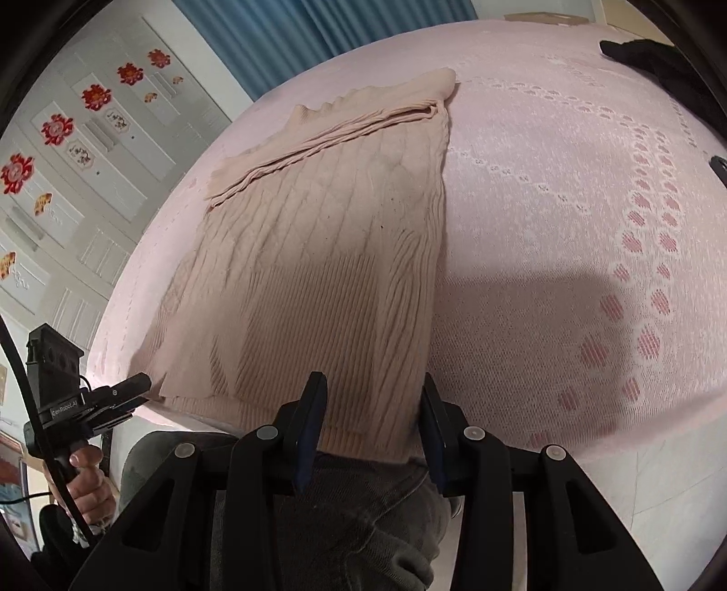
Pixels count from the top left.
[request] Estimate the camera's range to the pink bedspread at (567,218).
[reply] about 13.3 centimeters
